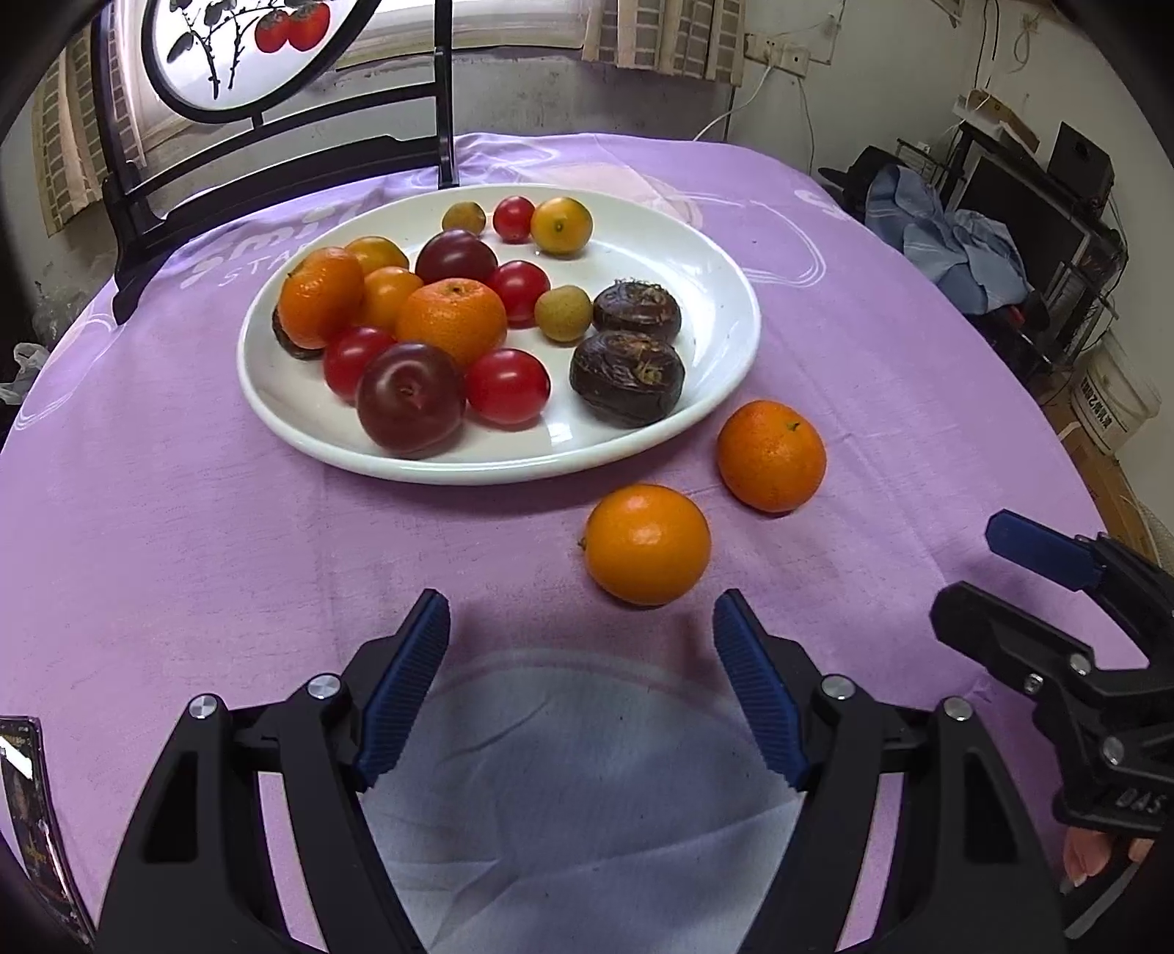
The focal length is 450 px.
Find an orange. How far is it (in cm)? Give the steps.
Position in the image: (646, 541)
Edges: (586, 526), (707, 563)
Size in the image = sqrt((707 - 586)^2 + (563 - 526)^2) = 127 px
Physical size: about 3.8 cm
Depth = focal length * physical size / size in the image = 450 * 3.8 / 127 = 13.5 cm
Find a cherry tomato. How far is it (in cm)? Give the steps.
Position in the image: (507, 385)
Edges: (497, 350), (519, 423)
Size in the image = sqrt((519 - 497)^2 + (423 - 350)^2) = 76 px
Physical size: about 2.8 cm
Depth = focal length * physical size / size in the image = 450 * 2.8 / 76 = 16.6 cm
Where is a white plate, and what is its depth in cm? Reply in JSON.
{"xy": [633, 243], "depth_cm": 25.6}
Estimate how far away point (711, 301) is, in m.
0.218
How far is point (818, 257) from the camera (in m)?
0.291
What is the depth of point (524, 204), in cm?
24.8
